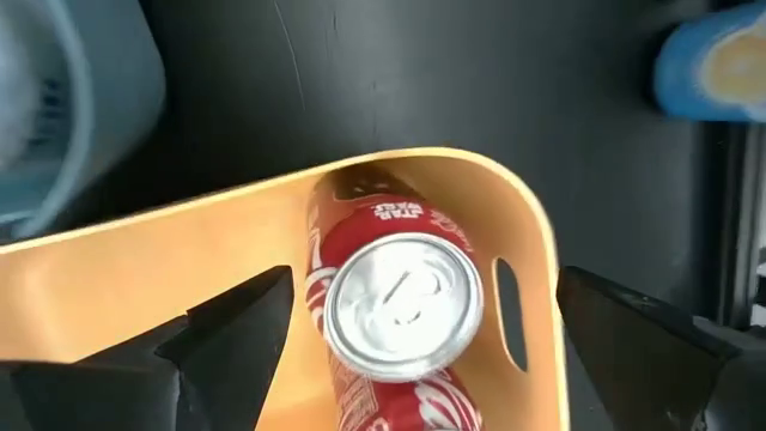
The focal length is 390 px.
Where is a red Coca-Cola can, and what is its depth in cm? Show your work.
Pixel: (395, 295)
Endpoints: (309, 273), (478, 273)
Size in the image = 478 - 309 = 169 px
Physical size: about 5.5 cm
Distance = focal length * physical size / size in the image = 390 * 5.5 / 169 = 12.7 cm
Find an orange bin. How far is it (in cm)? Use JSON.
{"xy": [102, 280], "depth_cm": 22.3}
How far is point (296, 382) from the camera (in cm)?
26.0
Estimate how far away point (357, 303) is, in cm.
12.3
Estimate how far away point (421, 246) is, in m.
0.122
